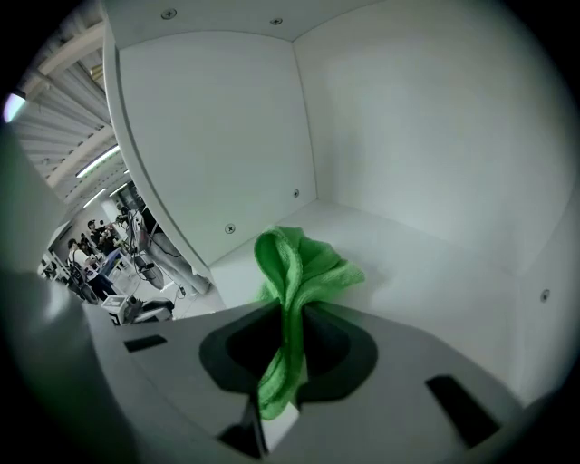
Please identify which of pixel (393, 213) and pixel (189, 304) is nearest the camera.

Pixel (393, 213).

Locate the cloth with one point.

(300, 266)

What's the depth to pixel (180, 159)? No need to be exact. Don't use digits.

Five inches.

